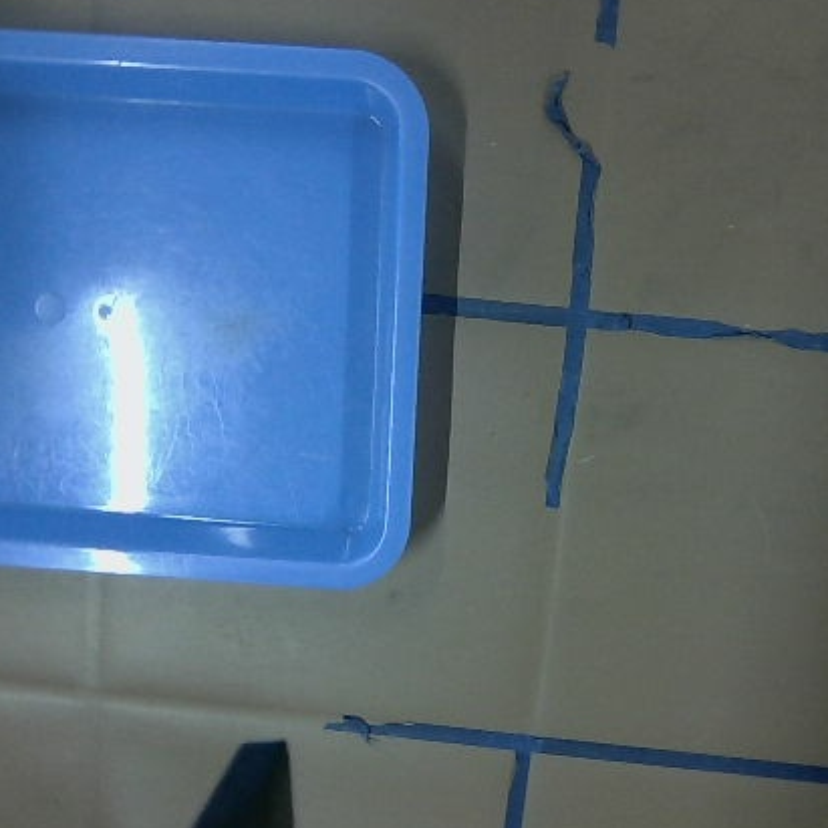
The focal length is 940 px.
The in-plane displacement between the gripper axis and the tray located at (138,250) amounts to 20 centimeters to the left and 11 centimeters up.
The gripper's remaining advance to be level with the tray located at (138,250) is 34 centimeters.
